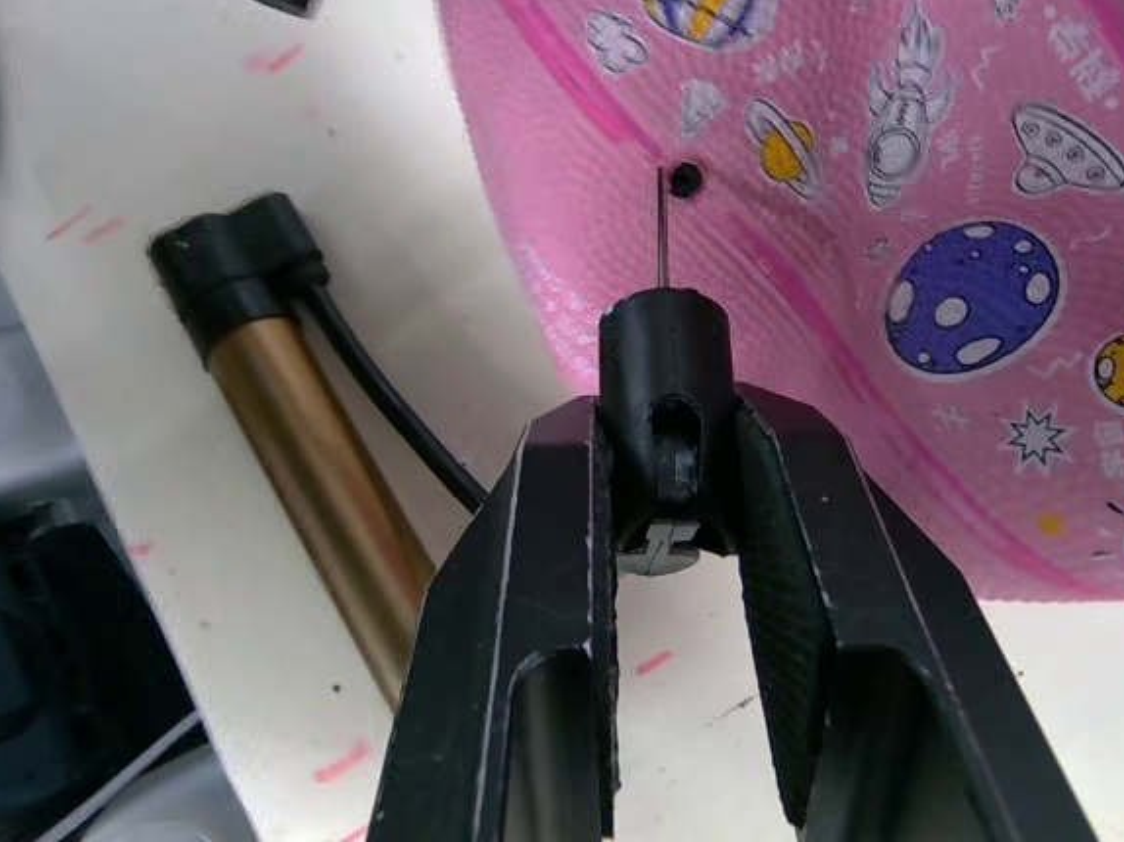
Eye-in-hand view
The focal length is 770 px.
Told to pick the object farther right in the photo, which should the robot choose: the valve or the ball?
the ball
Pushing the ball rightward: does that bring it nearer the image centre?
no
